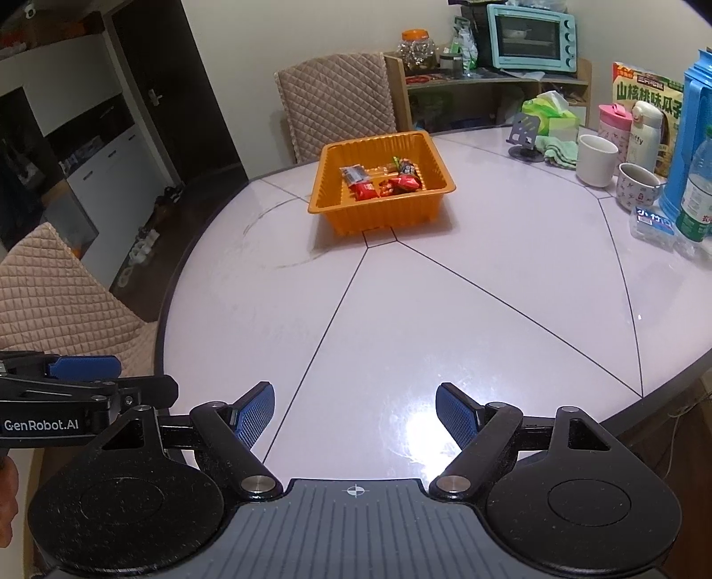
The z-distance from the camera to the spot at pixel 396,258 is 46 centimeters.
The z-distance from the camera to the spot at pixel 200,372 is 40 centimeters.
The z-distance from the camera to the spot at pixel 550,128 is 59 centimeters.
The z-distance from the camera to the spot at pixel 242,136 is 138 centimeters.
